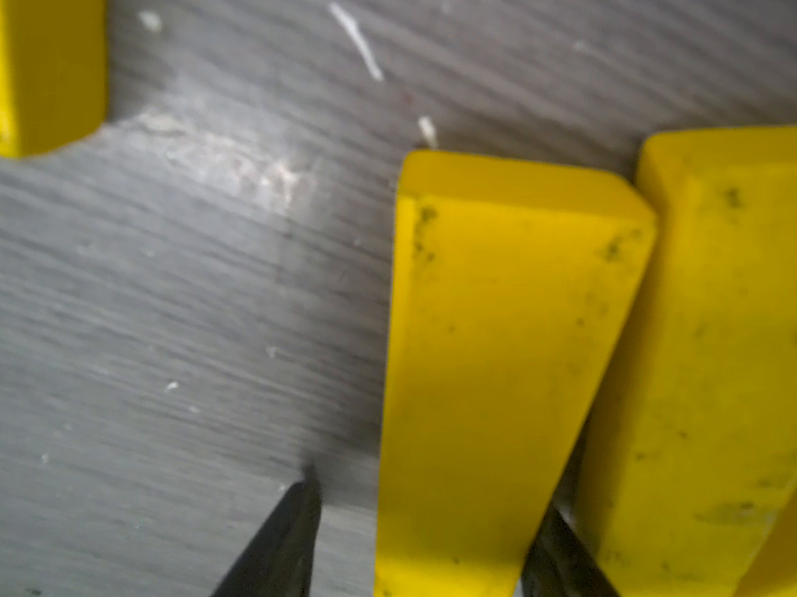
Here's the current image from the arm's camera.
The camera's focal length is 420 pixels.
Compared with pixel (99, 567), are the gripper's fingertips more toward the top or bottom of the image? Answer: The gripper's fingertips are nearer the top of the image than pixel (99, 567).
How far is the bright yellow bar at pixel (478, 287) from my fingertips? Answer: About 2.6in from the bright yellow bar at pixel (478, 287).
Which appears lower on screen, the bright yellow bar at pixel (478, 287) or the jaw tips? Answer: In the picture, the jaw tips appear lower than the bright yellow bar at pixel (478, 287).
